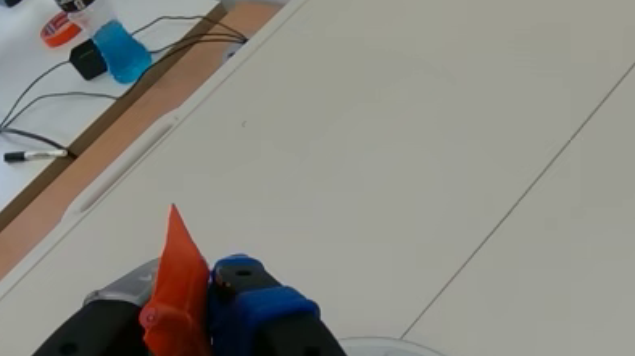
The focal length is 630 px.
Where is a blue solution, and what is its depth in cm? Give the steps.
Pixel: (126, 58)
Edge pixels: (97, 31), (141, 74)
Apparent span = sqrt((141 - 97)**2 + (74 - 31)**2) = 62 px
Physical span ~ 8.7 cm
Depth = focal length * physical span / apparent span = 630 * 8.7 / 62 = 88.4 cm
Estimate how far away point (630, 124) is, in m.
0.32
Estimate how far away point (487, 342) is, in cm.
28.4
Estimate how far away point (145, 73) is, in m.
0.95
